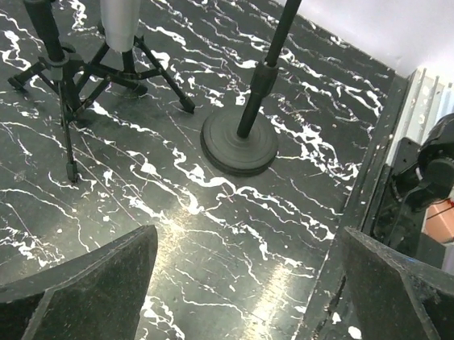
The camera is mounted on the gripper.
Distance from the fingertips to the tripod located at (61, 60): 0.295 meters.
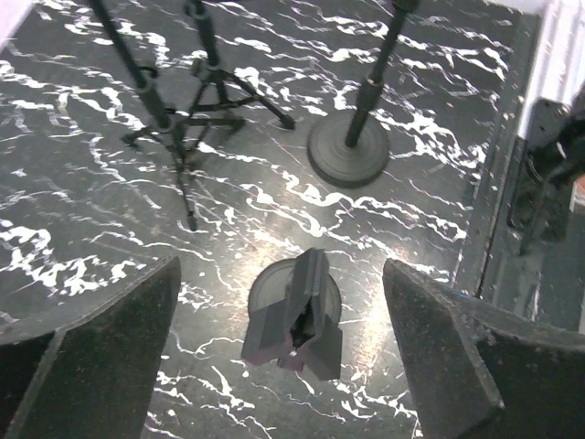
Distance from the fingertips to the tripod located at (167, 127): 0.281 meters.
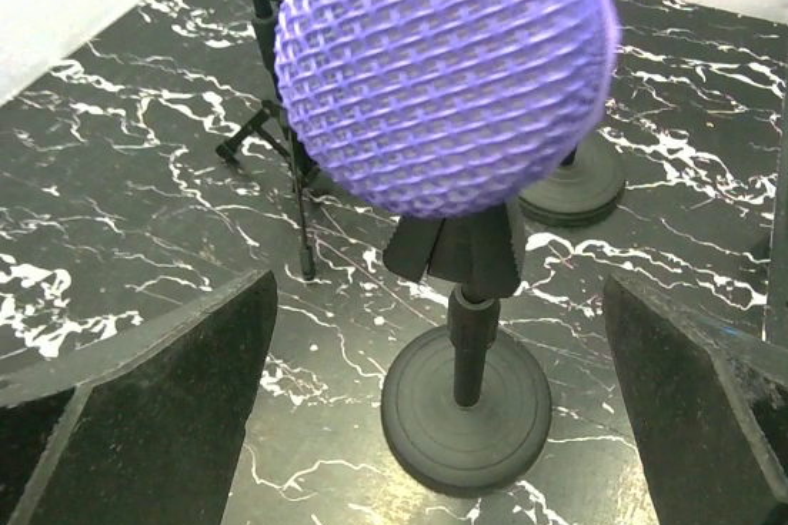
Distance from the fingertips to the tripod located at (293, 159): 0.319 meters.
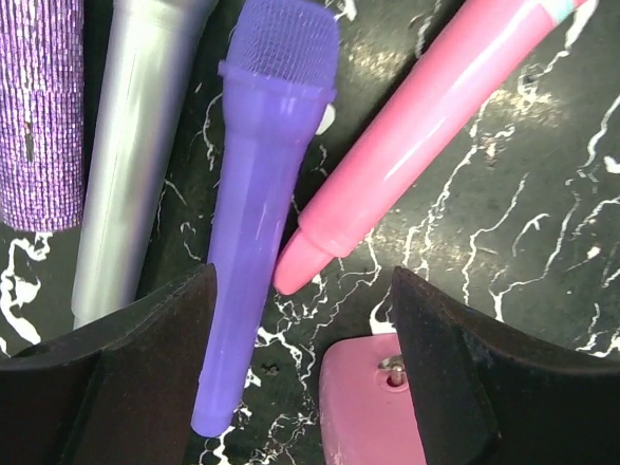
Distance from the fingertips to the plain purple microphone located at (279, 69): 0.078 meters.
